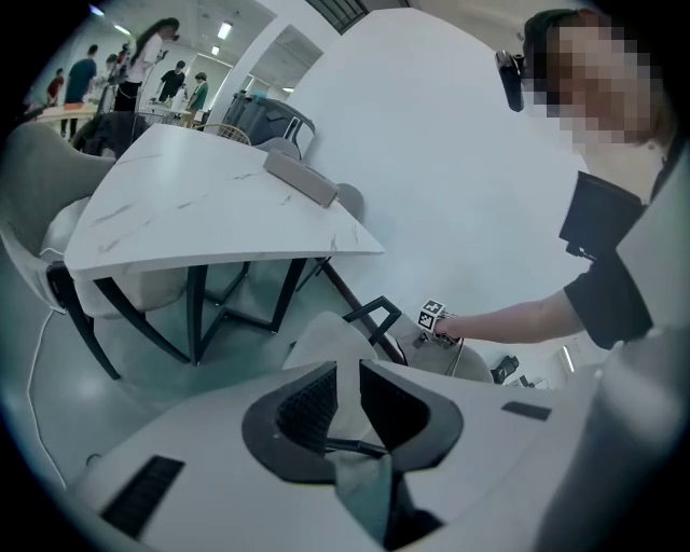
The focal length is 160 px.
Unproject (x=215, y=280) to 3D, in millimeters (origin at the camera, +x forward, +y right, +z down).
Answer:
(824, -809, 10)

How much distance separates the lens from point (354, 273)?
1446 mm

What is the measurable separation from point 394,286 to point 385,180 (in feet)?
2.83

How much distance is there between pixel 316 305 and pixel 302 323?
224 mm

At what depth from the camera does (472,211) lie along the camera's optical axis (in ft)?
2.94

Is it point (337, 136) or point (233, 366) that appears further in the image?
point (337, 136)

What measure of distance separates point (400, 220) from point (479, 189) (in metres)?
0.61

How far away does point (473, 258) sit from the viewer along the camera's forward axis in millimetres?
935

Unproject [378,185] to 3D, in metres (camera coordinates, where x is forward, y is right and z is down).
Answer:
(1.217, 0.246, -0.766)

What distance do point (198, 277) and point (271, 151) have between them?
1.346ft

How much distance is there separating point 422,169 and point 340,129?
991mm

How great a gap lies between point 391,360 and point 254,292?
1.23m

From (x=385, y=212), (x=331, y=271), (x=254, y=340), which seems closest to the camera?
(x=254, y=340)

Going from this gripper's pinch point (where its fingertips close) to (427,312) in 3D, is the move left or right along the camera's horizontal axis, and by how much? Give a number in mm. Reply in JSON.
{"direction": "right", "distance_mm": 248}

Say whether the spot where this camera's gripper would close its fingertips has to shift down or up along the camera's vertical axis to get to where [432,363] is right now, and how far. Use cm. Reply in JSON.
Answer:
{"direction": "down", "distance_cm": 24.7}

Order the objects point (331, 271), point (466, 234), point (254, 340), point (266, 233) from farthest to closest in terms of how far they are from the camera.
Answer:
1. point (331, 271)
2. point (466, 234)
3. point (254, 340)
4. point (266, 233)

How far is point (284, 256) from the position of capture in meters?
0.24

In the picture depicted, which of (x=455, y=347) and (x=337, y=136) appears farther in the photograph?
(x=337, y=136)

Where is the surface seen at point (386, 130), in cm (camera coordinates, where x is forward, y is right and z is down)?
(109.6, 32.3, -127.7)

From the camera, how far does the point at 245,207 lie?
0.794 feet

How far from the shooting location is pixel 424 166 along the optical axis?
39.80 inches

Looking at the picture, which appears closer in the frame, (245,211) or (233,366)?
(245,211)

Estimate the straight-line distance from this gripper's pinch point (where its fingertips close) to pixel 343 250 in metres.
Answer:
0.27

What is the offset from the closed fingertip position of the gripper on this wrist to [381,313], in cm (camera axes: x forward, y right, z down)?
(124.7, 26.6, 23.8)

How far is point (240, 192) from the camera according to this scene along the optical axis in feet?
0.87

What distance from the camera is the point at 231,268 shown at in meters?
0.95

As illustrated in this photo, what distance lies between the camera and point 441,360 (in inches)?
19.20
